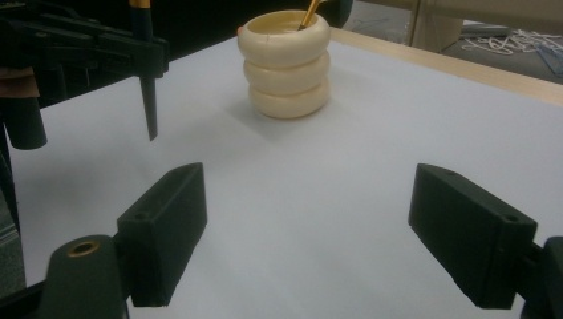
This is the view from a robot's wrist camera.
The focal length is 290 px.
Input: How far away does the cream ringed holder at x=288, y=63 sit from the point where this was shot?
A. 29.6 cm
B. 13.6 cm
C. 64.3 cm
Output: A.
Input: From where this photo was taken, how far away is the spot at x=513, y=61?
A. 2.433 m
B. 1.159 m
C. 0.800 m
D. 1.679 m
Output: D.
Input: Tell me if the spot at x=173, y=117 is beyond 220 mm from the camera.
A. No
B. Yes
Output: B.
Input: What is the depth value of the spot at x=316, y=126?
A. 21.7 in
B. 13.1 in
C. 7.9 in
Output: B.
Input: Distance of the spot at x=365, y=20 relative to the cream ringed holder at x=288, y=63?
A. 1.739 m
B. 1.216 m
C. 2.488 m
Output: C.
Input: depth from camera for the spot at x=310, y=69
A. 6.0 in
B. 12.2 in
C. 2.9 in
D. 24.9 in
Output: B.
